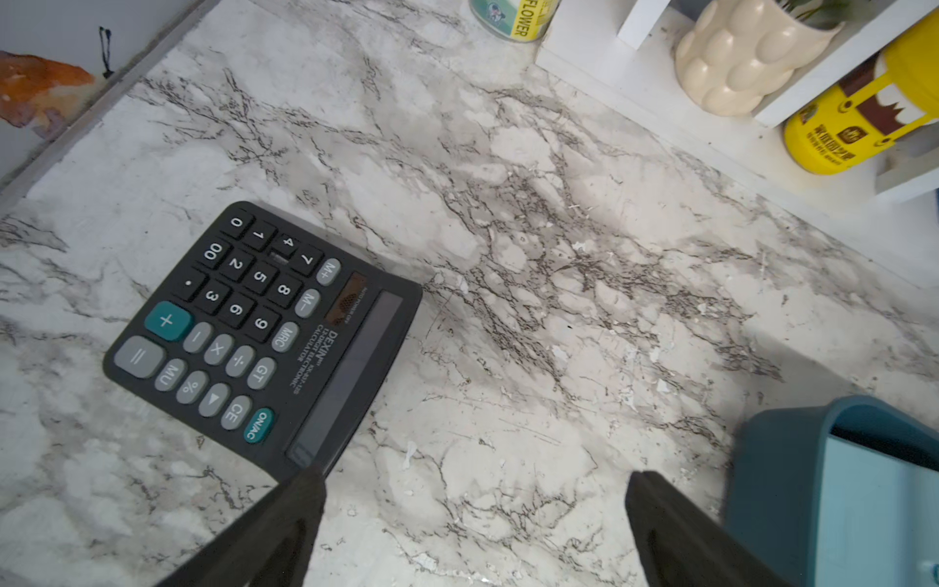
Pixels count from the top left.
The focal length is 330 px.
### Relative to the calculator, does the gripper go toward or away from it when sliding slightly right in the camera's view?
Away from

### With a left-right mirroring error, which side of the gripper would the calculator show up on in the camera image, right or left?
Right

